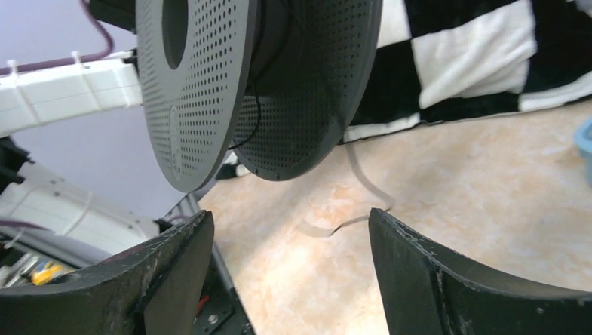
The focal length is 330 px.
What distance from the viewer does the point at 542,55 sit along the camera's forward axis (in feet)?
1.345

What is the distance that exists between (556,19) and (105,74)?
0.542m

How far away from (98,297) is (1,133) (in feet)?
1.355

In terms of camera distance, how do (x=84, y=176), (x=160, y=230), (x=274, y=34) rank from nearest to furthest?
(x=274, y=34)
(x=160, y=230)
(x=84, y=176)

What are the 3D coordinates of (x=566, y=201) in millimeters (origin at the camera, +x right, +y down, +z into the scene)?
(299, 38, 352)

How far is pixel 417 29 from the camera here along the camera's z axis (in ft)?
1.506

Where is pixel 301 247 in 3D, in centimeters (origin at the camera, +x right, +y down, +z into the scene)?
(0.9, 13.1, 52.9)

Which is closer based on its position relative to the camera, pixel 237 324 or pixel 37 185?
pixel 37 185

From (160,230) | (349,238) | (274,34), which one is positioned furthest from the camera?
(160,230)

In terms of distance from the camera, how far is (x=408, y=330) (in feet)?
0.321

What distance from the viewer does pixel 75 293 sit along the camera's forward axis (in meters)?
0.057

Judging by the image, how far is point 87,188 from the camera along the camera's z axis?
73.0cm

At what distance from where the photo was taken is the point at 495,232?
1.234ft

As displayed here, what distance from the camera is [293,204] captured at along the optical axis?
0.603 m

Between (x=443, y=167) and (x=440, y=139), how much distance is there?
56 millimetres

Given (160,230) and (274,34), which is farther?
(160,230)

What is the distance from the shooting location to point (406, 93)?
1.688 ft

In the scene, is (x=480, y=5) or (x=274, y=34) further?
(x=480, y=5)

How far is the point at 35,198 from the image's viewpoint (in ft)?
1.284

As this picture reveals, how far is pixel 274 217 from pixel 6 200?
0.381 m

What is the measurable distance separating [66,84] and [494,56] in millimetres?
520

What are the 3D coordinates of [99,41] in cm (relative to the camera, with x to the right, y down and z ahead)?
(-38.2, -24.6, 63.6)

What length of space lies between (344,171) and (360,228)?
0.123 m
